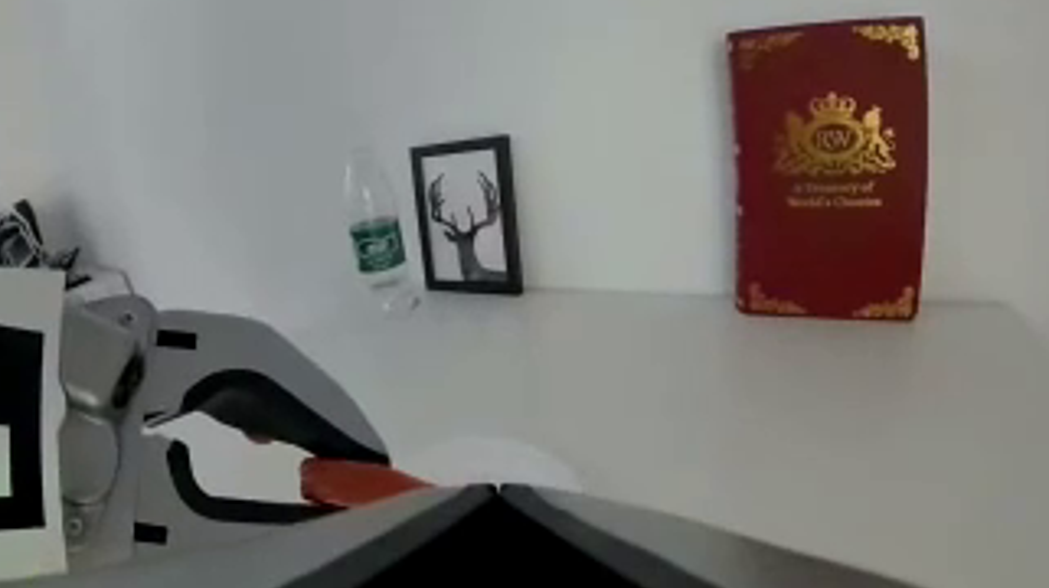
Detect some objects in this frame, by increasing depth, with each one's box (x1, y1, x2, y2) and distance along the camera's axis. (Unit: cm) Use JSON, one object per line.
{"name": "red object", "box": [301, 457, 435, 510], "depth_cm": 17.9}
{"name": "red book", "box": [729, 16, 928, 320], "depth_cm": 37.7}
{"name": "clear plastic bottle", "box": [343, 147, 418, 314], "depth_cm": 57.5}
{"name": "black framed deer picture", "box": [412, 137, 523, 294], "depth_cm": 62.9}

